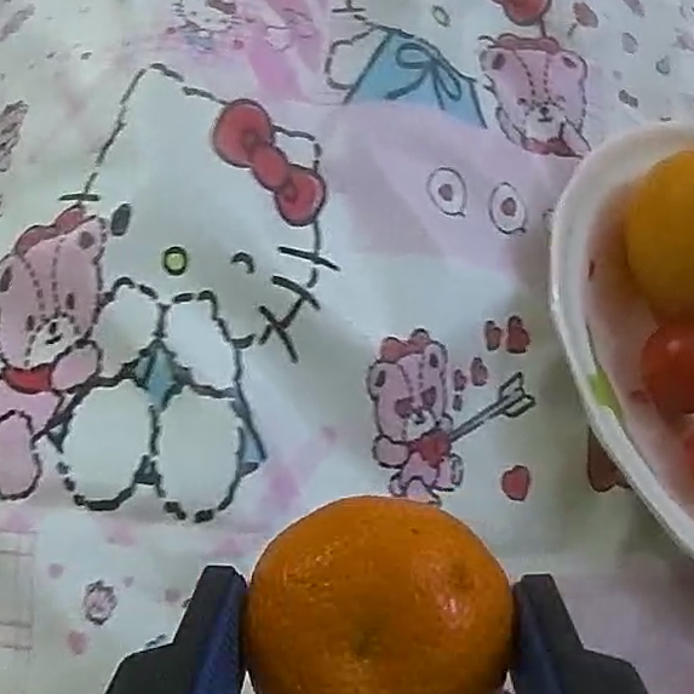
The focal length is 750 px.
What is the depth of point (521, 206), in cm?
24.4
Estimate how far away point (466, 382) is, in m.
0.217
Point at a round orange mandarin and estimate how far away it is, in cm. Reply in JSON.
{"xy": [380, 635], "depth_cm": 10.2}
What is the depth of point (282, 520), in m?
0.188
